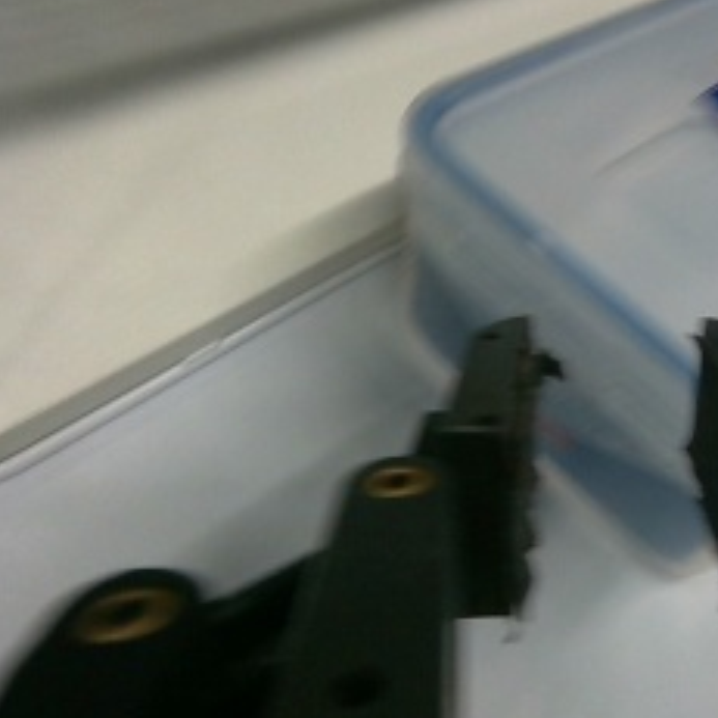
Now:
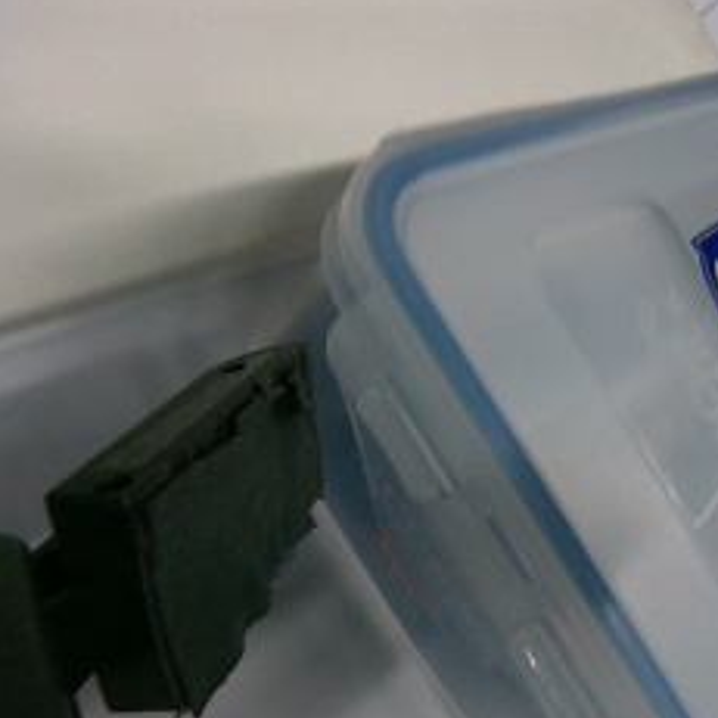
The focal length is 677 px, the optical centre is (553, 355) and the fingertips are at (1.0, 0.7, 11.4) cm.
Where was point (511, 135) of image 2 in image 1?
[520, 63]
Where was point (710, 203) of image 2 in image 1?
[716, 66]
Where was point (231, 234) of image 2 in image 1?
[357, 230]
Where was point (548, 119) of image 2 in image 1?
[550, 45]
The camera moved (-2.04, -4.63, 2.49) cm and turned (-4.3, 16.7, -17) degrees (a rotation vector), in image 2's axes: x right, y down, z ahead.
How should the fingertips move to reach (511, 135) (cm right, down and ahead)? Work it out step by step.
Match in image 1: (520, 63)
Lens distortion: small
With the camera's turn undone = (520, 63) rotated by (4.3, -16.7, 17) degrees = (416, -39)
Disparity in y = -39 - 135 = -174 px
Pixels from centre = -39 - 355 = -394 px
Depth = (focal length * move down - pixels from centre * move ahead) / disparity = (677 * (-4.63) - (-394) * 2.49) / (-174) = (-3134.51 - (-981.06)) / (-174) = -2153.45 / (-174) = 12.4 cm
Right of the camera = (x - centre x) * depth / focal length = (511 - 553) * 12.4 / 677 = -0.8 cm
Down from the camera = (y - centre y) * depth / focal length = (135 - 355) * 12.4 / 677 = -4.0 cm
From the fingertips = (right, down, depth) - fingertips = (-0.8, -4.0, 12.4) - (1.0, 0.7, 11.4) = (-1.8, -4.7, 1.0) cm
Between the fingers? no
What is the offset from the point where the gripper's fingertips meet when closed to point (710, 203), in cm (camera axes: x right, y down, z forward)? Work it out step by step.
Match in image 1: (716, 66)
Lens distortion: small
With the camera's turn undone = (716, 66) rotated by (4.3, -16.7, 17) degrees = (604, 50)
Disparity in y = 50 - 203 = -153 px
Pixels from centre = 50 - 355 = -305 px
Depth = (focal length * move down - pixels from centre * move ahead) / disparity = (677 * (-4.63) - (-305) * 2.49) / (-153) = (-3134.51 - (-759.45)) / (-153) = -2375.06 / (-153) = 15.5 cm
Right of the camera = (x - centre x) * depth / focal length = (710 - 553) * 15.5 / 677 = 3.6 cm
Down from the camera = (y - centre y) * depth / focal length = (203 - 355) * 15.5 / 677 = -3.5 cm
From the fingertips = (right, down, depth) - fingertips = (3.6, -3.5, 15.5) - (1.0, 0.7, 11.4) = (2.6, -4.2, 4.1) cm
Between the fingers? no
